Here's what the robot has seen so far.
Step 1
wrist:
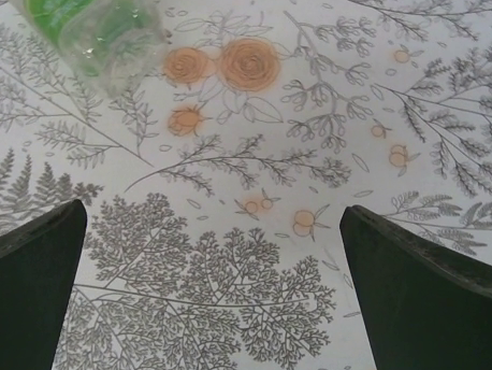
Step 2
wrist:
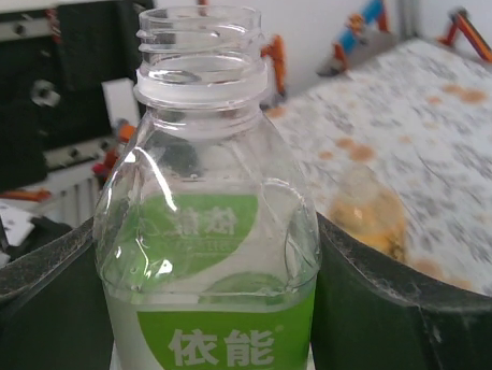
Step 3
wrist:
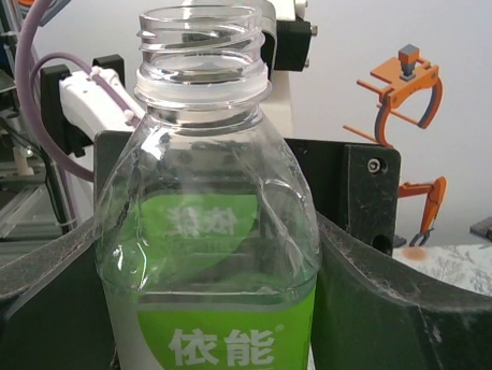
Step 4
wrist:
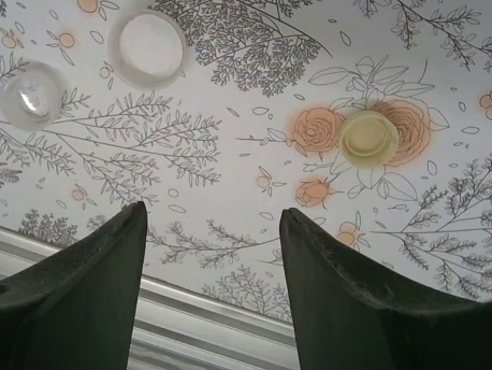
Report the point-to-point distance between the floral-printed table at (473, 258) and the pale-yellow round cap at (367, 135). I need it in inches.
Around 4.3 inches.

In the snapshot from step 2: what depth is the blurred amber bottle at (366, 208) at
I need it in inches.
Around 13.4 inches.

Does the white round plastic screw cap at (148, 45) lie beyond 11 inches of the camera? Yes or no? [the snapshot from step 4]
No.

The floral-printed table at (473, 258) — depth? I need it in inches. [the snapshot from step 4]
Around 10.7 inches.

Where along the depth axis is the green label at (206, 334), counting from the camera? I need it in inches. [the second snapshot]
Around 3.7 inches.

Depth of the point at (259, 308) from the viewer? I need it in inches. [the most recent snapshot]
Around 11.7 inches.

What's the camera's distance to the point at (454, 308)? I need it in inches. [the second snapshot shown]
Around 2.5 inches.

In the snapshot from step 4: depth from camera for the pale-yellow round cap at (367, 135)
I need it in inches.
Around 9.1 inches.

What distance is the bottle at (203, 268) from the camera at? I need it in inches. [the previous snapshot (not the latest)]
Around 3.7 inches.

